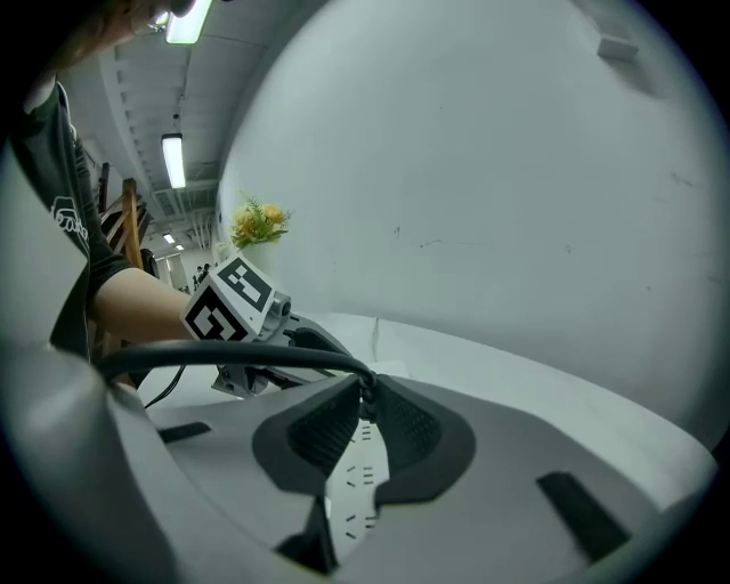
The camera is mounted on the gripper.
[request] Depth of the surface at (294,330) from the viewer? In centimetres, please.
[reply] Somewhere near 21 cm.
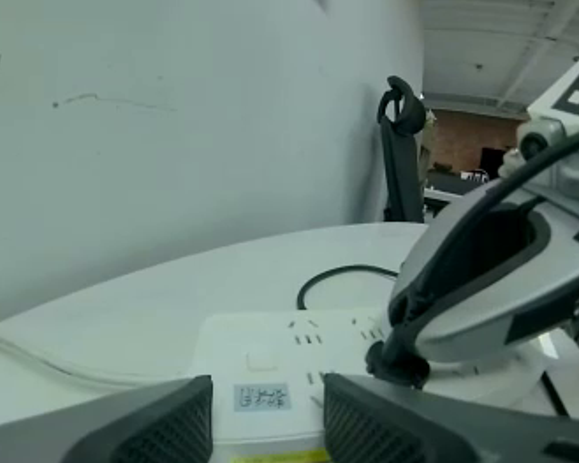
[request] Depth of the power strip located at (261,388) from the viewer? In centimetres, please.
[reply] Somewhere near 11 cm.
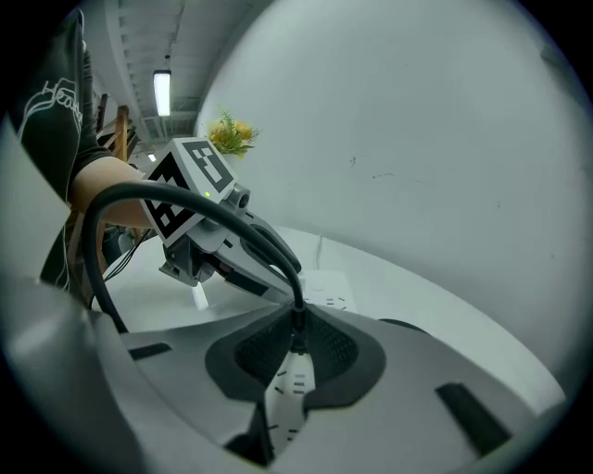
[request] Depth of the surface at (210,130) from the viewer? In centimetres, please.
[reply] Somewhere near 27 cm.
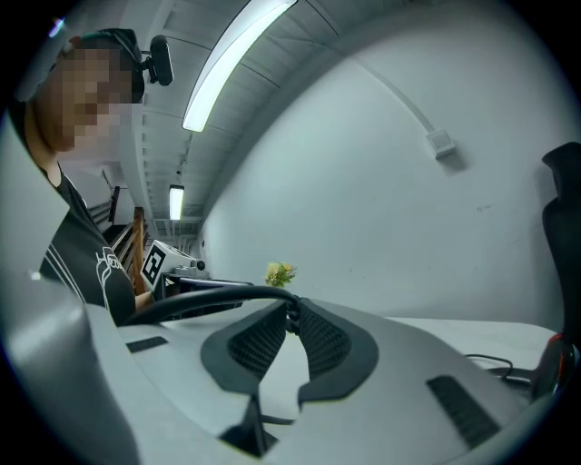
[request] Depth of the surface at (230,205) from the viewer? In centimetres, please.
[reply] Somewhere near 160 cm.
